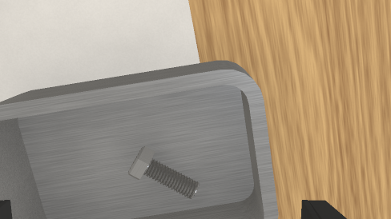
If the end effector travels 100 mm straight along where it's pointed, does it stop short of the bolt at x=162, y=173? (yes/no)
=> no
